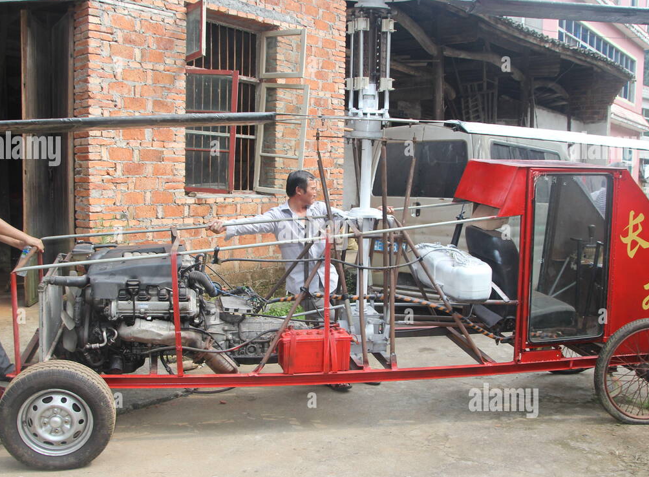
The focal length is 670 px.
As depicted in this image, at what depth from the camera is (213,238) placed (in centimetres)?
792

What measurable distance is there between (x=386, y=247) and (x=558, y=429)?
5.65ft

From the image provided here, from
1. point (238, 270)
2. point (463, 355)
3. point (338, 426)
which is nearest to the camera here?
point (338, 426)

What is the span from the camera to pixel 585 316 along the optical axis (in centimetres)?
473

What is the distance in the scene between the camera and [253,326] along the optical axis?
4442 millimetres

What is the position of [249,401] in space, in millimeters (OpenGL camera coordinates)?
(-558, -1220, -4945)

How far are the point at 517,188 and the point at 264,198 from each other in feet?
14.6

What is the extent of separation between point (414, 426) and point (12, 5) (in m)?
6.33

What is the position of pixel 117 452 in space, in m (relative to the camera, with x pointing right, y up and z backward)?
(-1.23, -1.27, -3.92)

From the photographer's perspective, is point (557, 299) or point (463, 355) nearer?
point (557, 299)

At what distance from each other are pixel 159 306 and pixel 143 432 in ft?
2.90

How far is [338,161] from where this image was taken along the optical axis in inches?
367

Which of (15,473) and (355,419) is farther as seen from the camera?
(355,419)

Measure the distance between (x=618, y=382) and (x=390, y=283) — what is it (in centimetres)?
181

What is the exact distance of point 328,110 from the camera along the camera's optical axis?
9.07m

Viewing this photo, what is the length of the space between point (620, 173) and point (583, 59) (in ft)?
35.1

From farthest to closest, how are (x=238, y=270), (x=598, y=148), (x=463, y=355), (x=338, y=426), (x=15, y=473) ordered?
(x=598, y=148) → (x=238, y=270) → (x=463, y=355) → (x=338, y=426) → (x=15, y=473)

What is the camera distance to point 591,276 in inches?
185

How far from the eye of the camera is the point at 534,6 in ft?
17.1

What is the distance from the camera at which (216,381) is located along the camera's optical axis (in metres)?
3.98

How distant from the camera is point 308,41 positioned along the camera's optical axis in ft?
28.7

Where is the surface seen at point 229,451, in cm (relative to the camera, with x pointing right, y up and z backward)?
(-57, -129, -399)

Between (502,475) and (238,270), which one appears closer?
(502,475)
